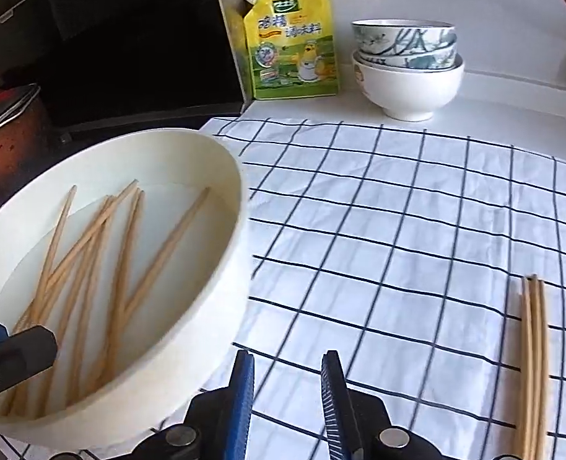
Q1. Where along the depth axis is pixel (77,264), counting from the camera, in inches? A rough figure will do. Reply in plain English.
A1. Pixel (77,264) is at a depth of 12 in.

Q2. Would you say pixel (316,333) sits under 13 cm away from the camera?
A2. no

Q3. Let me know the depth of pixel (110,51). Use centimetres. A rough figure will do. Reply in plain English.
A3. Measured from the camera, pixel (110,51) is 52 cm away.

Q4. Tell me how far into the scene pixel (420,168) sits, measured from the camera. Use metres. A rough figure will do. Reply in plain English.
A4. Pixel (420,168) is at a depth of 0.35 m.

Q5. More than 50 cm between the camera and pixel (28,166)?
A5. no

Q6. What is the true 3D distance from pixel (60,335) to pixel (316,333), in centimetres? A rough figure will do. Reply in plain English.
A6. The distance from pixel (60,335) to pixel (316,333) is 19 cm.

